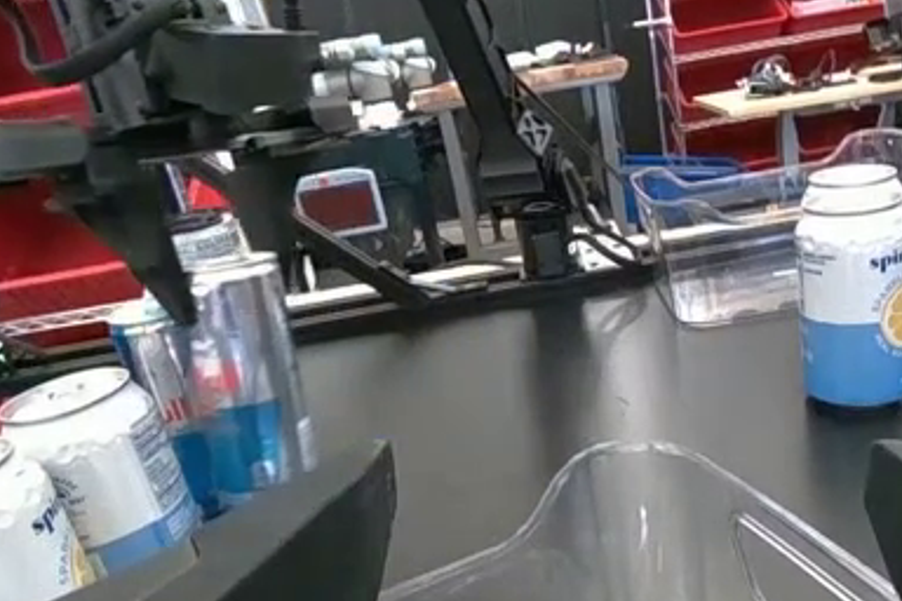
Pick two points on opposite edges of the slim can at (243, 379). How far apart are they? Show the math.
Real size: about 4.9 cm
Opposite edges: (198, 389), (297, 369)
Apparent size = sqrt((297 - 198)^2 + (389 - 369)^2) = 101 px
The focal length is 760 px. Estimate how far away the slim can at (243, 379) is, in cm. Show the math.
Depth = focal length * real size / apparent size = 760 * 4.9 / 101 = 36.9 cm
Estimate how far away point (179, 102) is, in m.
0.346
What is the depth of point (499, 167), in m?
0.707
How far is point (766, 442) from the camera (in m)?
0.449
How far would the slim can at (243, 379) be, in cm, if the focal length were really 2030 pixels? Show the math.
Depth = focal length * real size / apparent size = 2030 * 4.9 / 101 = 98.5 cm
